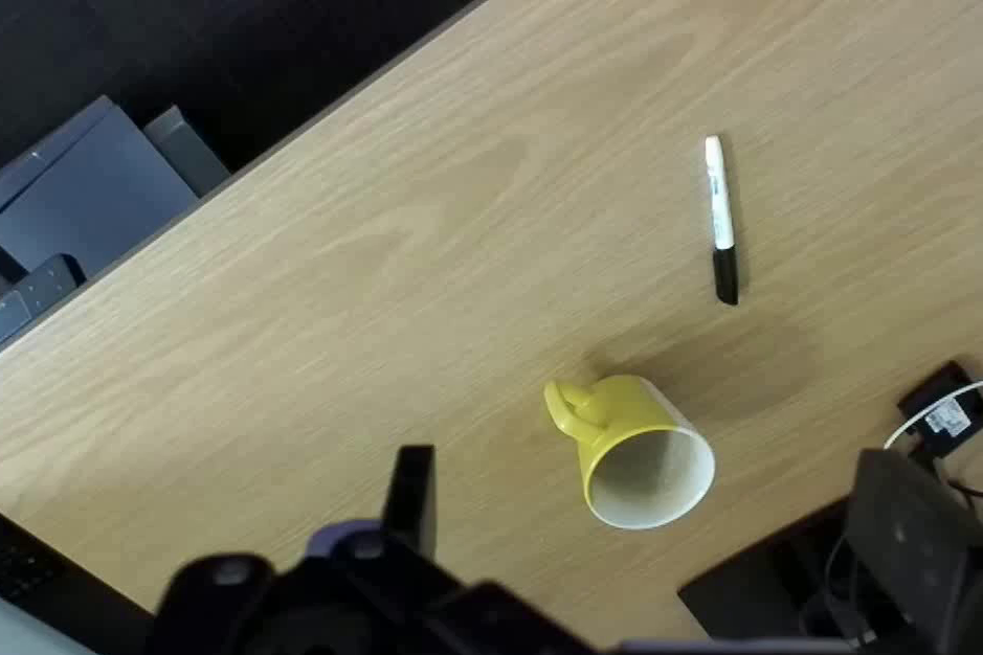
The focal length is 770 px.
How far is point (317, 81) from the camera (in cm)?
125.3
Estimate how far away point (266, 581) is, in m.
0.11
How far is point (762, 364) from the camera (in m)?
0.66
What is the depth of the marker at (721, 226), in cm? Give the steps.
Real size ≈ 13.2 cm
Edge pixels: (713, 136), (728, 304)
Size in the image = √((728 - 713)² + (304 - 136)²) = 169 px
Depth = focal length · real size / size in the image = 770 · 13.2 / 169 = 60.1 cm
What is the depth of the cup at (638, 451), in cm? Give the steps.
Real size ≈ 12.1 cm
Edge pixels: (607, 378), (668, 521)
Size in the image = √((668 - 607)² + (521 - 378)²) = 155 px
Depth = focal length · real size / size in the image = 770 · 12.1 / 155 = 60.1 cm
